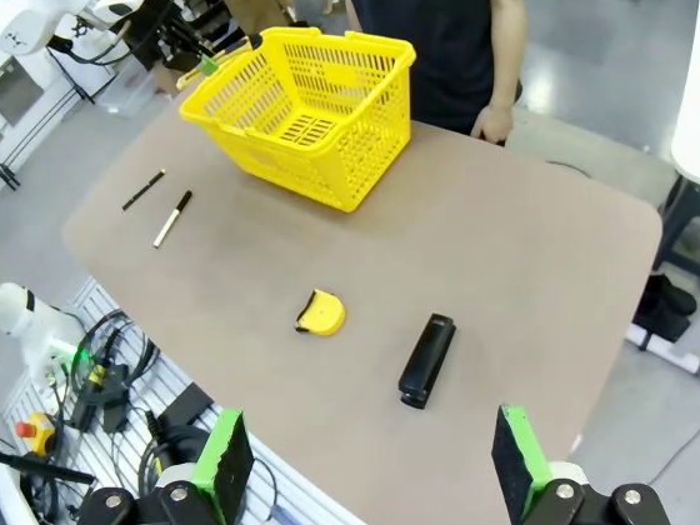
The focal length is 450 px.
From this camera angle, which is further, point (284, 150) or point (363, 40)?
point (363, 40)

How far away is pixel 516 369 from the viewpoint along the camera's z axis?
0.533 metres

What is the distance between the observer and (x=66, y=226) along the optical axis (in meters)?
0.998

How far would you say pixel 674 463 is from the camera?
1095 millimetres

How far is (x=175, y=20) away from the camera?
502 mm

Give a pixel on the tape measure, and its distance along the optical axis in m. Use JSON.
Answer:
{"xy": [320, 313], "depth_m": 0.627}

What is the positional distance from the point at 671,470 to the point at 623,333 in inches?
41.88

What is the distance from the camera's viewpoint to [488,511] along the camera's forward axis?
1.485ft

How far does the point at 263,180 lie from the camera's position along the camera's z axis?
842 mm

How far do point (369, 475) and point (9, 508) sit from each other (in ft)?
2.942

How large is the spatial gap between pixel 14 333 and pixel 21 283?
2181mm

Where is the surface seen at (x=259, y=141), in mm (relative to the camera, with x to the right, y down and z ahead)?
(-129, -171, 618)

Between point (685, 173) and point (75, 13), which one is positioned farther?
point (685, 173)

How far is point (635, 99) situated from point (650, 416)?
61.64 inches

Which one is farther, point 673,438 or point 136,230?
point 673,438

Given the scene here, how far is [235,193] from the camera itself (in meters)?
0.848

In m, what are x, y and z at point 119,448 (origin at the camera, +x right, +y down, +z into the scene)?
(-0.477, 0.376, 0.793)

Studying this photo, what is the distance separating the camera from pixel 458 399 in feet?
1.757
